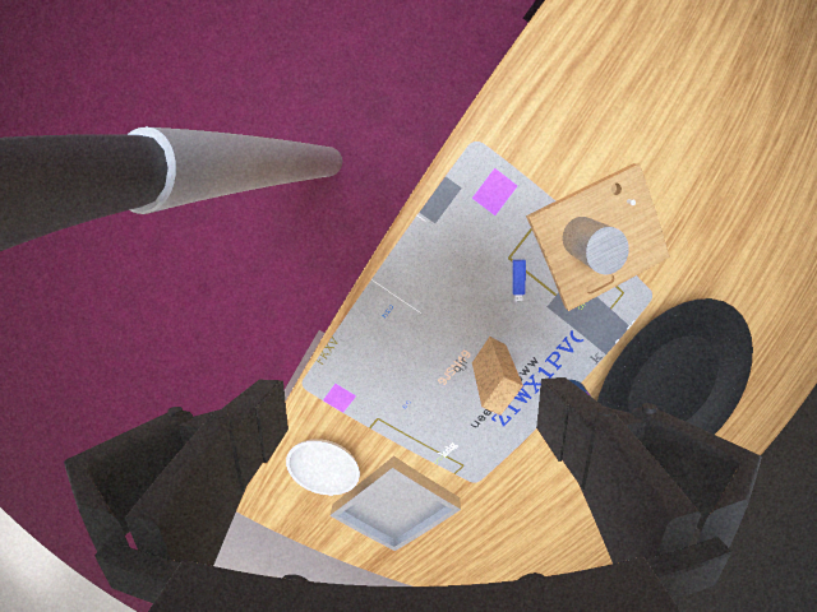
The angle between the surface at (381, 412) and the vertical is 90 deg.
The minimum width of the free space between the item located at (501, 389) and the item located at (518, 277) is 4 cm.
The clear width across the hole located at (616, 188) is 1 cm.
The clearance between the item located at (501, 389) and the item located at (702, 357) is 12 cm.
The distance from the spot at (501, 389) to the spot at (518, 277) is 11 cm.
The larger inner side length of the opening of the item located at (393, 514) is 11 cm.
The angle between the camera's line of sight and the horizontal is 70 deg.
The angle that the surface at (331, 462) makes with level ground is 0 deg.
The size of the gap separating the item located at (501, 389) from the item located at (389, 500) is 15 cm.
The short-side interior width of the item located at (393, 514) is 10 cm.
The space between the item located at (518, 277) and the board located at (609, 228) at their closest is 2 cm.
